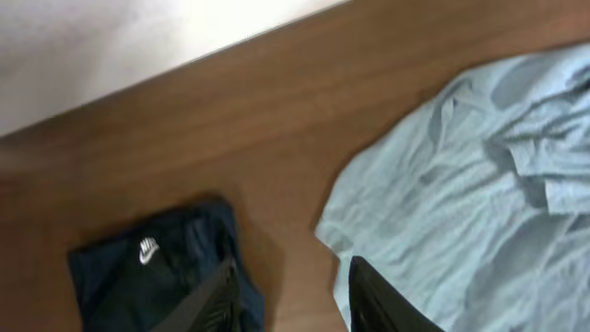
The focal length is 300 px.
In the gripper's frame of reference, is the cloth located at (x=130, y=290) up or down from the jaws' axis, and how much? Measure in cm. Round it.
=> 23 down
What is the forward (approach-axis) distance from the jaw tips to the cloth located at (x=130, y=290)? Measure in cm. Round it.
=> 19
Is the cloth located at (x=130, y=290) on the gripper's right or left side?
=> left
